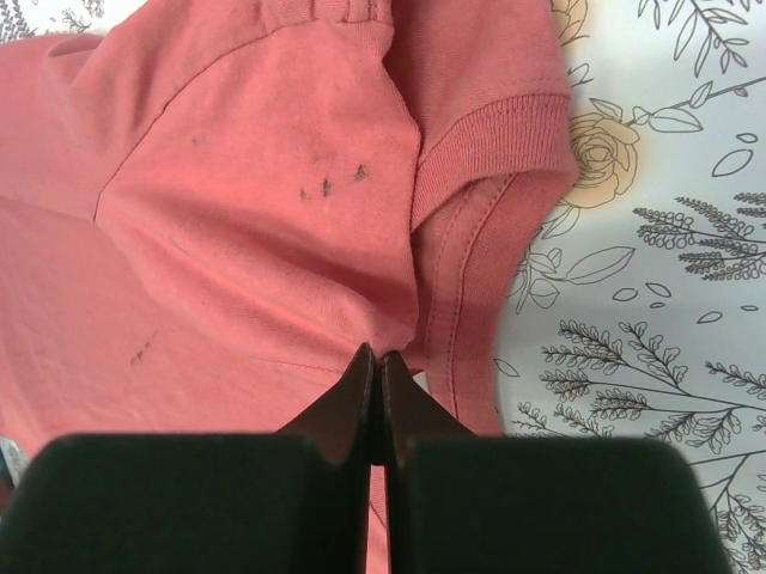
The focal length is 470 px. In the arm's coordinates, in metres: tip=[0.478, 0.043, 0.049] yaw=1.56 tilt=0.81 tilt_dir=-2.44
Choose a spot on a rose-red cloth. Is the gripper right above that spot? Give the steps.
Rose-red cloth: at (254, 188)
Spot straight below the gripper: (416, 331)
Gap right in the image ~ -0.084 m
Gap up in the image ~ 0.046 m
Image right, in the arm's axes = (cos(yaw), sin(yaw)) = (cos(1.56), sin(1.56)) = (0.011, 1.000)
Image up, in the arm's axes = (-sin(yaw), cos(yaw)) = (-1.000, 0.011)
Move = gap right * image right + gap up * image up = -0.084 * (0.011, 1.000) + 0.046 * (-1.000, 0.011) = (-0.047, -0.083) m
New position = tip + move = (0.478, 0.043) + (-0.047, -0.083) = (0.431, -0.040) m
Length of the move = sqrt((-0.047)**2 + (-0.083)**2) = 0.095 m
Lined up (within 0.02 m)? 0.095 >= 0.02, so no
